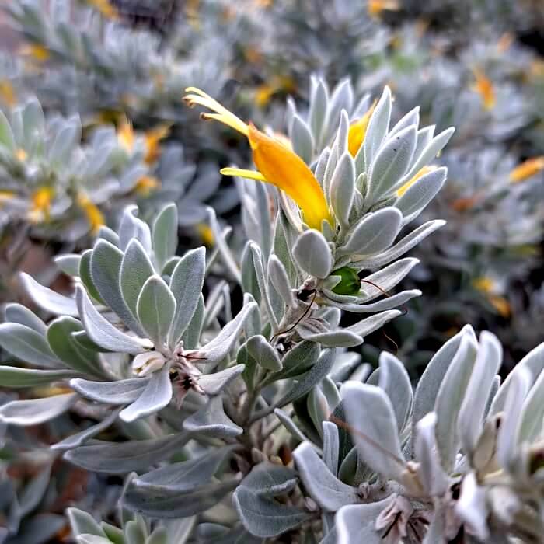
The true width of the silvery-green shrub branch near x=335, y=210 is 3.6 centimeters.
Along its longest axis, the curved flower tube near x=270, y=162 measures 3.1 centimeters.
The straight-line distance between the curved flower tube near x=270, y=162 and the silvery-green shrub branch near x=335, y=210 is 1.3 centimeters.
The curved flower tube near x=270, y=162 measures 0.7 centimeters across.
